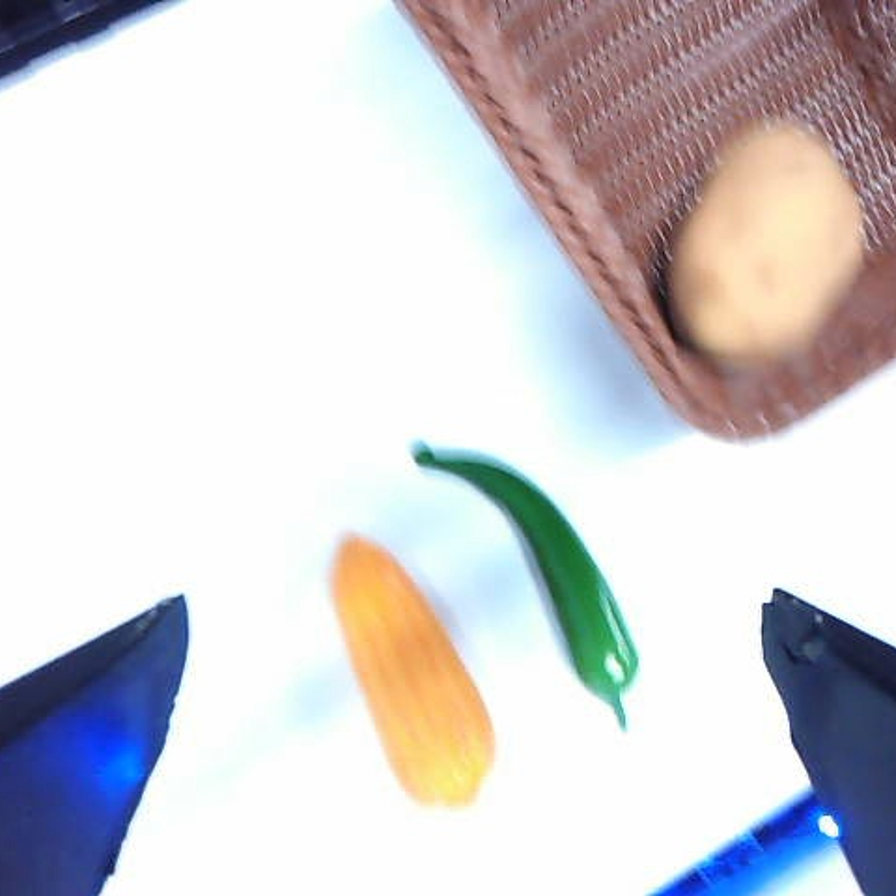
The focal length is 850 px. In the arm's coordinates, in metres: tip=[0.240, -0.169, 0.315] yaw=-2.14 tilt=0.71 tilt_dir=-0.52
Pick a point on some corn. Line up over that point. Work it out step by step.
Corn: pixel (430, 714)
Spot straight below the gripper: (507, 711)
Offset right in the picture ≈ -0.033 m
Offset up in the picture ≈ -0.003 m
Picture right, in the arm's axes = (cos(yaw), sin(yaw)) = (cos(-2.14), sin(-2.14)) = (-0.539, -0.842)
Picture up, in the arm's axes = (-sin(yaw), cos(yaw)) = (0.842, -0.539)
Move = offset right × picture right + offset up × picture up = -0.033 × (-0.539, -0.842) + (-0.003) × (0.842, -0.539) = (0.015, 0.029) m
Goal = tip + move = (0.240, -0.169) + (0.015, 0.029) = (0.255, -0.140) m
Length of the move = √(0.015² + 0.029²) = 0.033 m
Lined up before moving (within 0.02 m)? 0.033 ≥ 0.02, so no
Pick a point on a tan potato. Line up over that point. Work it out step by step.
Tan potato: pixel (807, 243)
Spot straight below the gripper: (507, 711)
Offset right in the picture ≈ 0.139 m
Offset up in the picture ≈ 0.197 m
Picture right, in the arm's axes = (cos(yaw), sin(yaw)) = (cos(-2.14), sin(-2.14)) = (-0.539, -0.842)
Picture up, in the arm's axes = (-sin(yaw), cos(yaw)) = (0.842, -0.539)
Move = offset right × picture right + offset up × picture up = 0.139 × (-0.539, -0.842) + 0.197 × (0.842, -0.539) = (0.091, -0.223) m
Goal = tip + move = (0.240, -0.169) + (0.091, -0.223) = (0.331, -0.392) m
Length of the move = √(0.091² + (-0.223)²) = 0.241 m
Lined up before moving (within 0.02 m)? 0.241 ≥ 0.02, so no
